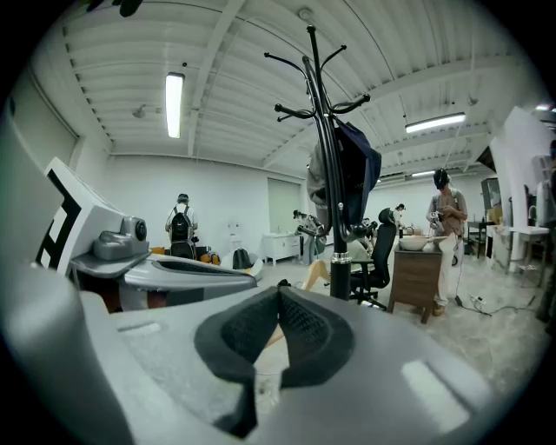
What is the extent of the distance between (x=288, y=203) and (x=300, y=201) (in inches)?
21.80

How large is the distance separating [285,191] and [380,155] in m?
4.119

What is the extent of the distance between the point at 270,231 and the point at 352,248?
102.87 inches

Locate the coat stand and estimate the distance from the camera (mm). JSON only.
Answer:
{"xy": [332, 191], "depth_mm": 302}

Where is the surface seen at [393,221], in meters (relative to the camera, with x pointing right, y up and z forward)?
(1.263, 0.011, 1.163)

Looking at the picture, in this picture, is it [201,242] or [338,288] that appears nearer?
[338,288]

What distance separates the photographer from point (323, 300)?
8.2cm

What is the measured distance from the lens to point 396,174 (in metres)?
3.482

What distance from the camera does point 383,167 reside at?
370.4cm

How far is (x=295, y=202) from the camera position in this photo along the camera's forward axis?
4.511m

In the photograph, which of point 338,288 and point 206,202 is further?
point 206,202

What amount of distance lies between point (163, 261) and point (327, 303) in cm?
14.6

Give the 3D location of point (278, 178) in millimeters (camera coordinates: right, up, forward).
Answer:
(-5, 1405, 4093)

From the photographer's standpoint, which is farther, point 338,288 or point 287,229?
point 287,229

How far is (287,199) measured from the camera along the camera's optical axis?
4293mm

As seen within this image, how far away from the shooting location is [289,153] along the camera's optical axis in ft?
10.726

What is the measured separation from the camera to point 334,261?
297 millimetres

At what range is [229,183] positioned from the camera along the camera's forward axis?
127.05 inches
